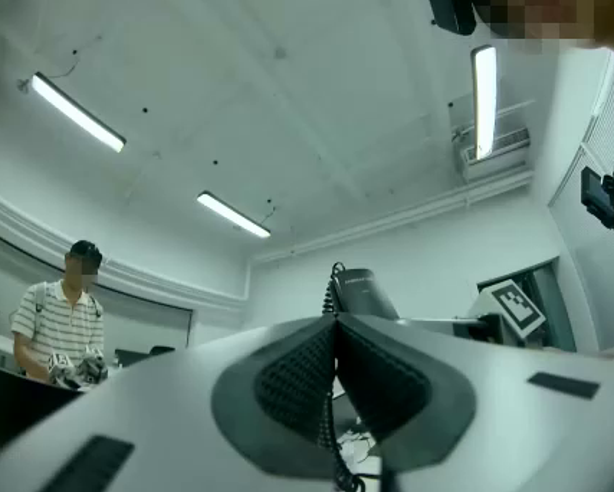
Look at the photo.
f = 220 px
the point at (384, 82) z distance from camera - 1.8 m
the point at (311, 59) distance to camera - 1.6 m
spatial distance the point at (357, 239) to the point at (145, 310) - 3.6 m
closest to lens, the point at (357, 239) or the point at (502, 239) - The point at (502, 239)
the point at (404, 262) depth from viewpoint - 2.9 m
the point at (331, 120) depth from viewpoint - 2.2 m
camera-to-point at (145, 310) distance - 3.1 m
